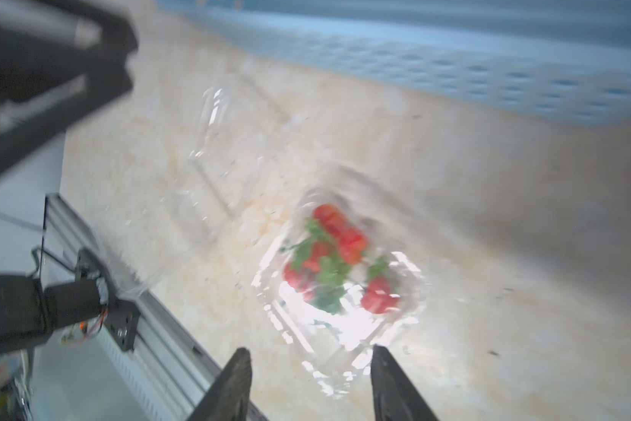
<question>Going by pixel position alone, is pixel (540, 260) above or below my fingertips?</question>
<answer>Pixel (540, 260) appears above the fingertips in the photo.</answer>
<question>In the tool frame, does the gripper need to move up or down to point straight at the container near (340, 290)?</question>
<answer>It's down.</answer>
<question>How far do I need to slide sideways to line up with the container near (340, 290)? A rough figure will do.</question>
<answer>About 21 millimetres right, I think.</answer>
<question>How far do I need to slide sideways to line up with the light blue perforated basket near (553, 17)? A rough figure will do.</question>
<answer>About 122 millimetres right, I think.</answer>
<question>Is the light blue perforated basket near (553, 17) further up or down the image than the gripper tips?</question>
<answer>In the image, the light blue perforated basket near (553, 17) appears further up.</answer>
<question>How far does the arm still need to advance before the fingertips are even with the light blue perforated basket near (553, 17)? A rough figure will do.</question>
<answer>About 95 millimetres.</answer>
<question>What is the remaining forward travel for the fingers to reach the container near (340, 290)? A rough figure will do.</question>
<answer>Roughly 88 millimetres.</answer>
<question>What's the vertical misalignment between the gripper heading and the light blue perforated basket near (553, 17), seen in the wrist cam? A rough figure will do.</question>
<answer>About 108 millimetres up.</answer>
